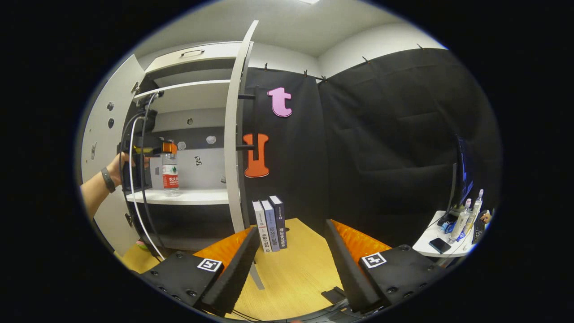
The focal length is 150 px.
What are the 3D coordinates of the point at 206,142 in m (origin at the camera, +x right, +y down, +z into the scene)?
(-0.432, -0.132, 0.660)

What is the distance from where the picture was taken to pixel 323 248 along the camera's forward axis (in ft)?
1.965

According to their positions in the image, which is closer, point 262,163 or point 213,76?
point 213,76

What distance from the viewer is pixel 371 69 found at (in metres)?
0.663

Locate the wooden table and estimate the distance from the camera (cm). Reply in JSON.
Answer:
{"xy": [296, 273], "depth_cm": 42.2}

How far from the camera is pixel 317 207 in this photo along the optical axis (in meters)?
1.023

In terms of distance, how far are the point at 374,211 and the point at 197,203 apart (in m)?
1.009

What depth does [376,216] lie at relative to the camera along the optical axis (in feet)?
2.613

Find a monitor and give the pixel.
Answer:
(462,175)

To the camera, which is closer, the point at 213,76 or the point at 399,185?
the point at 213,76

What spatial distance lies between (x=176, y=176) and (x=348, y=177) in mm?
1012

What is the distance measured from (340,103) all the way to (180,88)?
102.6 centimetres

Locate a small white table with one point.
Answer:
(424, 244)

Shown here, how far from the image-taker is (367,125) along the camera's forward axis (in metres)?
0.812

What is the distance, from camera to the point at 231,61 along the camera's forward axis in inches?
16.43

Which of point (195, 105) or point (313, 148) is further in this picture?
point (313, 148)

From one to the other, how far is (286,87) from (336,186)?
3.033ft

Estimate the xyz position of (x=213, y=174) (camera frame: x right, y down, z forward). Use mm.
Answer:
(-394, 59, 682)

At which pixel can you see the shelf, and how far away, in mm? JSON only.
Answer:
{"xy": [197, 196], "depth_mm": 442}

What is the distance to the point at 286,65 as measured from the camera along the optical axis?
139.7 cm

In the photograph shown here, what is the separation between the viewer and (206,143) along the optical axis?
66.0 cm
